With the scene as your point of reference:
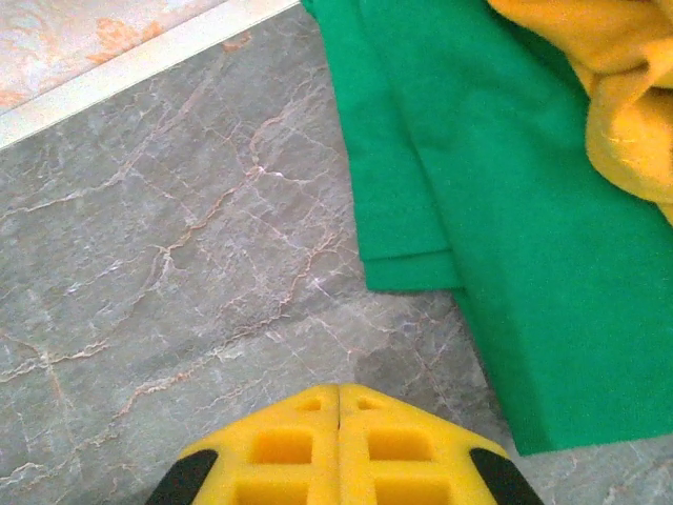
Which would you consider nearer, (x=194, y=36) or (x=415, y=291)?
(x=415, y=291)

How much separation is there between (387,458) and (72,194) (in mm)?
184

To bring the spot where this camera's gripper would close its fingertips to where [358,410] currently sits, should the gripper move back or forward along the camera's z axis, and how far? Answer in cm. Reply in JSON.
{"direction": "back", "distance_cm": 1.7}

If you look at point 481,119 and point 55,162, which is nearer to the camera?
point 481,119

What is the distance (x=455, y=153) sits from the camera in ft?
0.380

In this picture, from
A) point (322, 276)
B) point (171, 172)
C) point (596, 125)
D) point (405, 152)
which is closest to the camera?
point (596, 125)

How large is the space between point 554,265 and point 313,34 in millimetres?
136

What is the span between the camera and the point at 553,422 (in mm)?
111

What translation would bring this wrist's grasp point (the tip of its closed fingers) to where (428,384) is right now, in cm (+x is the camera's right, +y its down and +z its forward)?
(3.0, 1.1, 4.7)

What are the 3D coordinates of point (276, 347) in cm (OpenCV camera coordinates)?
(-2.4, 3.7, 15.4)

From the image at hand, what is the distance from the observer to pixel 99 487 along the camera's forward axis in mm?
158

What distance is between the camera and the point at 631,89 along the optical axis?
83 mm

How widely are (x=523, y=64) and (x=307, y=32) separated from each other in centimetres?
10.3

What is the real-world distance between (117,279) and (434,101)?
0.474 ft

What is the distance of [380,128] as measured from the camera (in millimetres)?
133

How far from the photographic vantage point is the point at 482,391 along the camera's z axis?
0.137 metres

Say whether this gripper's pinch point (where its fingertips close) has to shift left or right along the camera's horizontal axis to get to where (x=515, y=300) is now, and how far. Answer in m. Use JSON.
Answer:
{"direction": "right", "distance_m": 0.047}

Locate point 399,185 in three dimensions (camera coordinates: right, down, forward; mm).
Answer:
(19, -20, 133)

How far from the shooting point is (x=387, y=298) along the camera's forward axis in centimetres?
14.9

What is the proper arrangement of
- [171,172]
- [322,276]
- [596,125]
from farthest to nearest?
1. [171,172]
2. [322,276]
3. [596,125]

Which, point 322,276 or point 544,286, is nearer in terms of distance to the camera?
point 544,286

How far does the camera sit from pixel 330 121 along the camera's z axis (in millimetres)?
166

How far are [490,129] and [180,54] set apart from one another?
0.490 feet

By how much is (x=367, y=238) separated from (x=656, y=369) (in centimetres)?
8.7

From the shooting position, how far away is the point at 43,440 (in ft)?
0.545

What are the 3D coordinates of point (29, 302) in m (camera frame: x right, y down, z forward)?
(-0.137, 0.024, 0.180)

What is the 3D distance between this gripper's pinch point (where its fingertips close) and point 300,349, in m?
0.060
